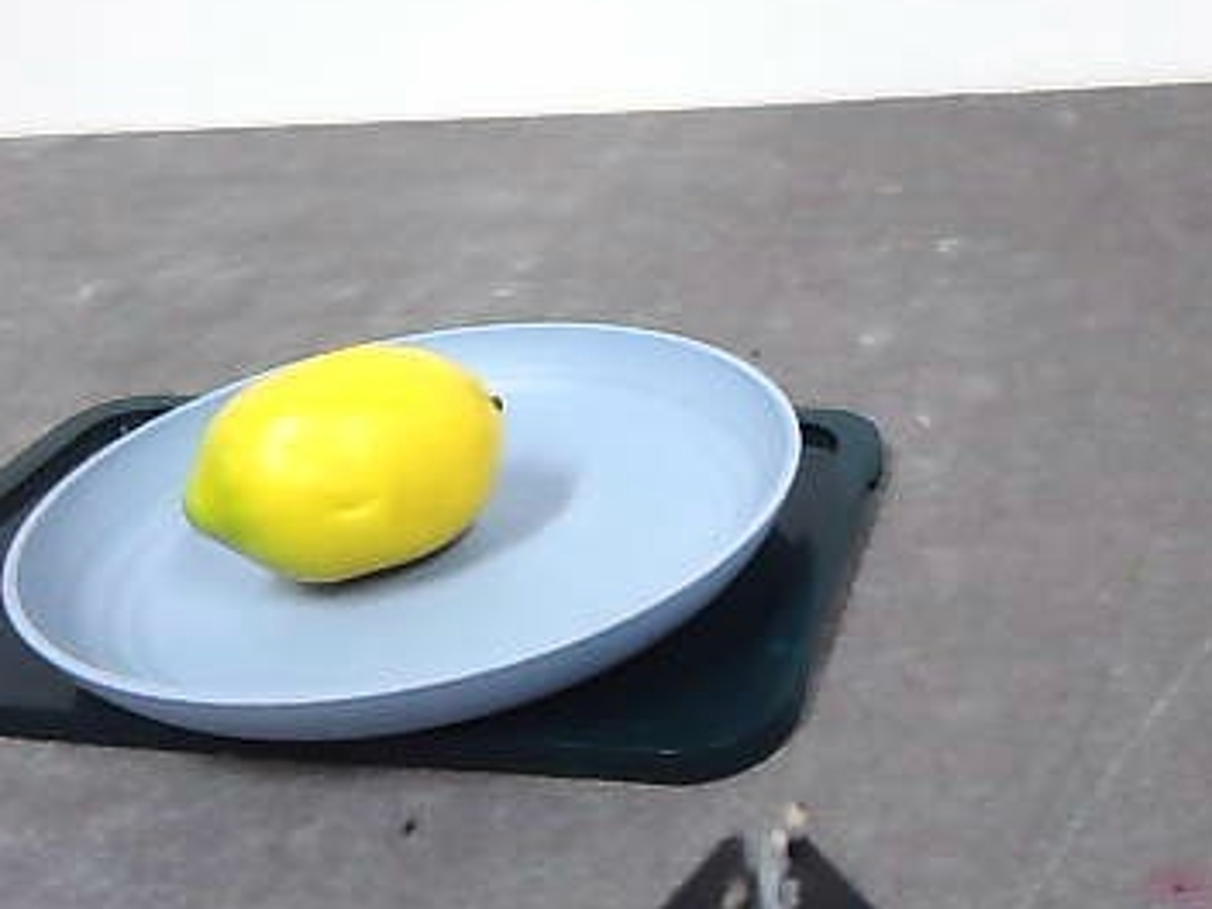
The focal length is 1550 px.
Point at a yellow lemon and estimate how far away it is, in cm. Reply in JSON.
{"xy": [342, 463], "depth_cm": 36.2}
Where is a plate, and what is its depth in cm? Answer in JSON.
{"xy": [649, 463], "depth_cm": 42.9}
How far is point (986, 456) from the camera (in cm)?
43.9
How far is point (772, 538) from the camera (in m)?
0.401
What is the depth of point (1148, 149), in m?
0.642
